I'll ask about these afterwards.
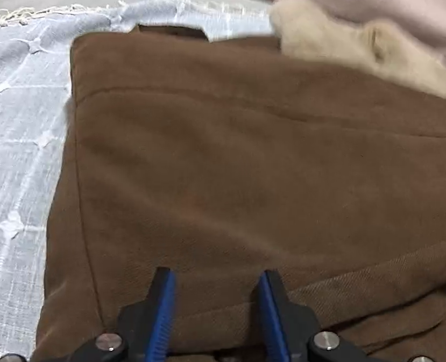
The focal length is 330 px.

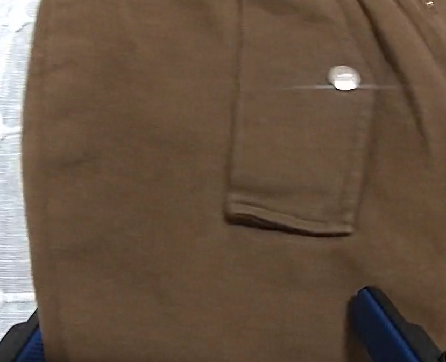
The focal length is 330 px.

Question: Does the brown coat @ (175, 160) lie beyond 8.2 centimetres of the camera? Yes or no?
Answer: yes

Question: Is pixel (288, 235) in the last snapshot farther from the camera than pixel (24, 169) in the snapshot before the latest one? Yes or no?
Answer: no

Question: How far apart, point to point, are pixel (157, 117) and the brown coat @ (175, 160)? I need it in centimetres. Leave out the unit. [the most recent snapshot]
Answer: 1.7

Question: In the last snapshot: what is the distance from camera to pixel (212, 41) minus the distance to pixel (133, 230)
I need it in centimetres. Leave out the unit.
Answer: 3.0

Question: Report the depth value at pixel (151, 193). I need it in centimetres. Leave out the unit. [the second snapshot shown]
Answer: 10.5

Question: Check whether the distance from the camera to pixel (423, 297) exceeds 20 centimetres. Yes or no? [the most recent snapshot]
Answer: no

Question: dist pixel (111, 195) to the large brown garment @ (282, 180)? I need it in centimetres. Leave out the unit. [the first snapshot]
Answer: 7.6

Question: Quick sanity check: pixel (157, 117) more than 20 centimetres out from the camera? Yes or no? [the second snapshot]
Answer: no

